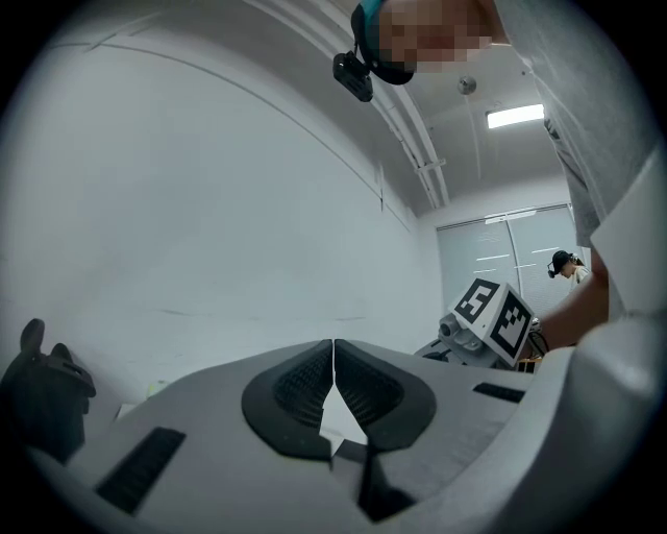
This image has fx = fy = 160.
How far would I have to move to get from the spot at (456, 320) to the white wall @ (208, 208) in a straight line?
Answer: 27.0 inches
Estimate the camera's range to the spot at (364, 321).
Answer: 38.6 inches
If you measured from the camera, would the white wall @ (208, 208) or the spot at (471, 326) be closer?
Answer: The spot at (471, 326)
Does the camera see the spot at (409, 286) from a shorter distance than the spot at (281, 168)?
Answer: No
